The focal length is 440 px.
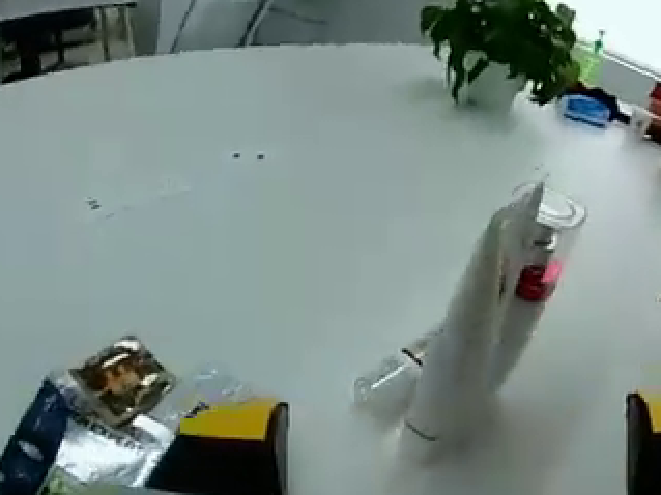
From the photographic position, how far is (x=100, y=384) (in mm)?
266

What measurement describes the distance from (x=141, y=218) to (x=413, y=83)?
0.781 m

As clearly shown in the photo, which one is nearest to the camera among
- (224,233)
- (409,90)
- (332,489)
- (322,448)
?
(332,489)

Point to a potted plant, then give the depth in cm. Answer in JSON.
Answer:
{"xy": [510, 38], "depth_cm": 75.1}

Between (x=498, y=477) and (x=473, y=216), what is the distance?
0.339 metres

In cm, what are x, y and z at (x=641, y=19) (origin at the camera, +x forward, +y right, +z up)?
(161.4, 155.4, 119.3)

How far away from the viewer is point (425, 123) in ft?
2.526

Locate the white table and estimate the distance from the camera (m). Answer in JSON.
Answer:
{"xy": [197, 245], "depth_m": 0.409}

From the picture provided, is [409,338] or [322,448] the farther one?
[409,338]

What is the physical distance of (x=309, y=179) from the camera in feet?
1.769

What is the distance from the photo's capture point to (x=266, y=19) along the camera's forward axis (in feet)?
11.546

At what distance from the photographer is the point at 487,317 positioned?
0.575 ft

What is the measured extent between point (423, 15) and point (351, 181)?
1.808ft

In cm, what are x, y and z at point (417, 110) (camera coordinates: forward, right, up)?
(82.3, 16.6, 27.0)

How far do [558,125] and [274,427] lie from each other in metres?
1.047

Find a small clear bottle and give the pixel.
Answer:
(386, 375)

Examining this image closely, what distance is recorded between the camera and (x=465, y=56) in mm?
838

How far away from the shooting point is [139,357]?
295 mm

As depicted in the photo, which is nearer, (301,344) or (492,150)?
(301,344)

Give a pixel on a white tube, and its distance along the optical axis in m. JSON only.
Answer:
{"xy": [475, 311], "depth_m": 0.171}

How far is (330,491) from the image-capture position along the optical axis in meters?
0.235

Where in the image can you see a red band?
(535, 284)
